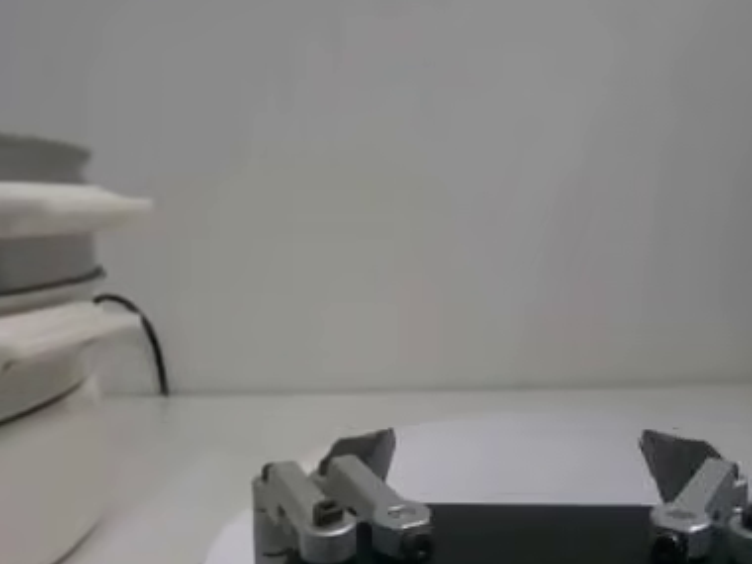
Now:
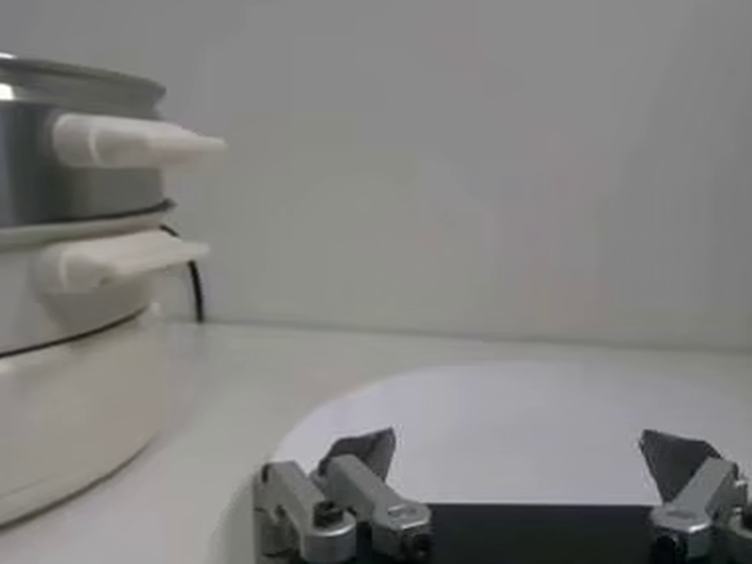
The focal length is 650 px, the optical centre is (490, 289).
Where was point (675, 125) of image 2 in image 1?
[644, 152]
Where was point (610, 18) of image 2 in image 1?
[567, 48]
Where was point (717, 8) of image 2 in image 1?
[675, 30]
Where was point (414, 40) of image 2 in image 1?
[367, 85]
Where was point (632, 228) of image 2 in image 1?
[609, 261]
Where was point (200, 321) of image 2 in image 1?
[161, 393]
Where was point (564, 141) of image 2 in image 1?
[531, 176]
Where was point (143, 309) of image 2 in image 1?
[72, 389]
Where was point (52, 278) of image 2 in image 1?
out of view
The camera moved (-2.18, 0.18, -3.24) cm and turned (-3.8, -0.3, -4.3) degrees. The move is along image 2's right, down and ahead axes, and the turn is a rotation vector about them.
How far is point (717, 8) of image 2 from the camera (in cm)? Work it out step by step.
Match in image 1: (675, 30)
Lens distortion: small
With the camera's turn undone = (675, 30) rotated by (3.8, 0.3, 4.3) degrees = (705, -6)
Parallax in y = -6 - 8 = -14 px
Pixels from centre = -6 - 289 = -295 px
Depth = (focal length * move down - pixels from centre * move ahead) / parallax = (650 * 0.18 - (-295) * (-3.24)) / (-14) = (117 - 955.8) / (-14) = -838.8 / (-14) = 59.9 cm
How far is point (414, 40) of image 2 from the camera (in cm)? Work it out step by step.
Match in image 1: (367, 85)
Lens distortion: small
With the camera's turn undone = (367, 85) rotated by (3.8, 0.3, 4.3) degrees = (385, 28)
Parallax in x = 385 - 414 = -29 px
Pixels from centre = 385 - 490 = -105 px
Depth = (focal length * move right - pixels from centre * move ahead) / parallax = (650 * (-2.18) - (-105) * (-3.24)) / (-29) = (-1417 - 340.2) / (-29) = -1757.2 / (-29) = 60.6 cm
